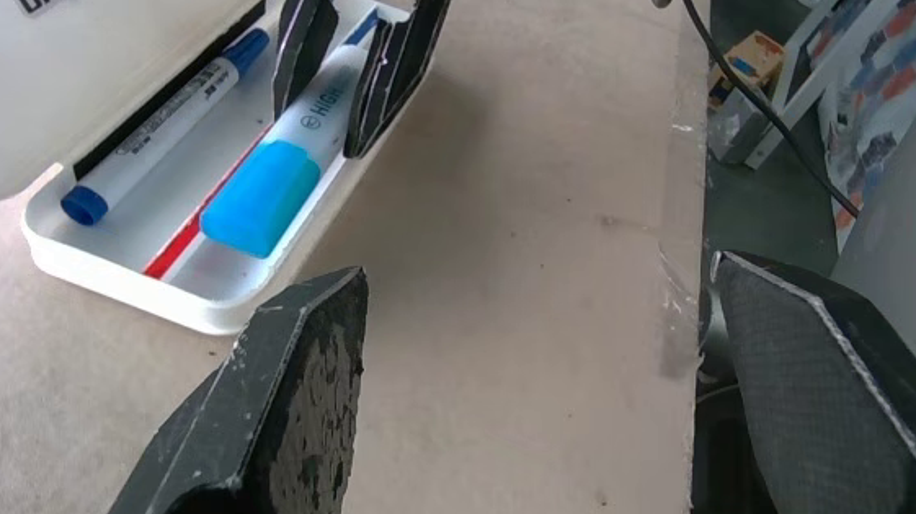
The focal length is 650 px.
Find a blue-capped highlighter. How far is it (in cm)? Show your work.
Pixel: (258, 203)
Opposite edges: (268, 132), (324, 170)
Apparent size = √((324 - 268)² + (170 - 132)²) = 68 px
True size ≈ 2.3 cm
Depth = focal length · true size / apparent size = 650 · 2.3 / 68 = 22.0 cm
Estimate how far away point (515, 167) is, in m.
0.301
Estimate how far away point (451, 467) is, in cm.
20.3
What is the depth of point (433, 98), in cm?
31.6
